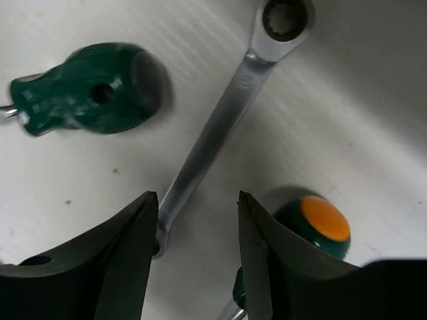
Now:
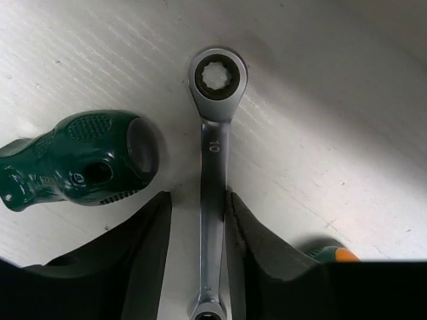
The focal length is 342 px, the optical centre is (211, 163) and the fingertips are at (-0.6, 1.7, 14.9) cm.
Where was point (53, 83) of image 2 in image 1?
[77, 22]
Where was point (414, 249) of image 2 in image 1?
[424, 224]
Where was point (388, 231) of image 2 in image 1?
[396, 201]
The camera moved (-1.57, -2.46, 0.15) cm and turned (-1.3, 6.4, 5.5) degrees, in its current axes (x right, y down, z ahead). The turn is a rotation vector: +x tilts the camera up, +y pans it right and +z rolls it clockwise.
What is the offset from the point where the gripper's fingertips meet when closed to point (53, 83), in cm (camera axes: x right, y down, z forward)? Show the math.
Match in image 1: (77, 22)
Lens distortion: small
Corrected for the turn = (77, 22) rotated by (1.3, -6.4, -5.5) degrees = (15, 21)
Parallax in y = 21 - 83 = -62 px
Pixels from centre = 21 - 163 = -142 px
Depth = (focal length * move down - pixels from centre * move ahead) / parallax = (342 * (-2.46) - (-142) * 0.15) / (-62) = (-841.32 - (-21.3)) / (-62) = -820.02 / (-62) = 13.2 cm
Right of the camera = (x - centre x) * depth / focal length = (53 - 211) * 13.2 / 342 = -6.1 cm
Down from the camera = (y - centre y) * depth / focal length = (83 - 163) * 13.2 / 342 = -3.1 cm
From the fingertips = (right, down, depth) - fingertips = (-6.1, -3.1, 13.2) - (-0.6, 1.7, 14.9) = (-5.5, -4.8, -1.7) cm
Is that point where the fingertips would close? no
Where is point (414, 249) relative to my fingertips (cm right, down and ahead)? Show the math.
Match in image 1: (424, 224)
Lens distortion: small
Corrected for the turn = (424, 224) rotated by (1.3, -6.4, -5.5) degrees = (378, 195)
Parallax in y = 195 - 249 = -54 px
Pixels from centre = 195 - 163 = 32 px
Depth = (focal length * move down - pixels from centre * move ahead) / parallax = (342 * (-2.46) - 32 * 0.15) / (-54) = (-841.32 - 4.8) / (-54) = -846.12 / (-54) = 15.7 cm
Right of the camera = (x - centre x) * depth / focal length = (414 - 211) * 15.7 / 342 = 9.3 cm
Down from the camera = (y - centre y) * depth / focal length = (249 - 163) * 15.7 / 342 = 3.9 cm
From the fingertips = (right, down, depth) - fingertips = (9.3, 3.9, 15.7) - (-0.6, 1.7, 14.9) = (9.9, 2.2, 0.8) cm
Is that point where the fingertips would close? no
